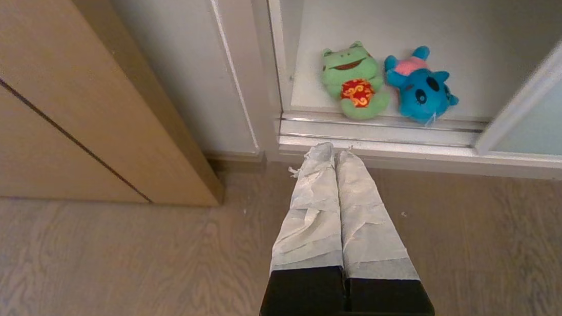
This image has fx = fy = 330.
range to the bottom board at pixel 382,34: 34.0 in.
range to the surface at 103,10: 12.4 in.
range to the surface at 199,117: 24.6 in.
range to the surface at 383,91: 29.7 in.
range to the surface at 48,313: 27.3 in.
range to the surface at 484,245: 26.9 in.
